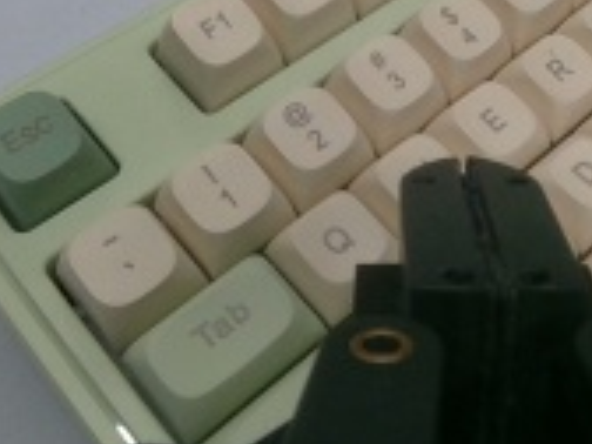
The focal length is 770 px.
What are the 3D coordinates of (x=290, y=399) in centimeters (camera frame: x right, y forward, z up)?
(0.0, 11.8, -2.7)

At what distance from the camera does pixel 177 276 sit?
0.12m

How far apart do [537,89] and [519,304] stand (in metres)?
0.08

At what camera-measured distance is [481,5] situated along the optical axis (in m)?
0.15

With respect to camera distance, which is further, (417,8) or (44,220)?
(417,8)

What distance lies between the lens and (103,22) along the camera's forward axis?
0.19 meters

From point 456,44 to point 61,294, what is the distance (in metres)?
0.08

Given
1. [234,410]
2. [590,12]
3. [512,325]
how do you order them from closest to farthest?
1. [512,325]
2. [234,410]
3. [590,12]

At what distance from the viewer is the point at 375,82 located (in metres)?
0.14

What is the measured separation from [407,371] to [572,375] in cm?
1.5

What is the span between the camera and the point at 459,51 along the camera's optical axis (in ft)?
0.47

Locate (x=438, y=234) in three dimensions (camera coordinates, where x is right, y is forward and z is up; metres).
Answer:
(0.016, 0.082, -0.001)

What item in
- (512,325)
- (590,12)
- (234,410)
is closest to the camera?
(512,325)

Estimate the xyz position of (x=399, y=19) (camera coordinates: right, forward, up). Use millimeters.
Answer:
(21, 153, 41)

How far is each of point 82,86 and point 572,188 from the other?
0.09 meters

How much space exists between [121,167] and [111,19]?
7.1 centimetres

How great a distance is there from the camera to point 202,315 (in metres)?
0.12

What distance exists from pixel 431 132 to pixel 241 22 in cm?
4.1

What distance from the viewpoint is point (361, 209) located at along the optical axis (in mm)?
130

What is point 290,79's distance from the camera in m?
0.15

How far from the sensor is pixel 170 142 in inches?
5.56

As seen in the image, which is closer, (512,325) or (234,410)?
(512,325)
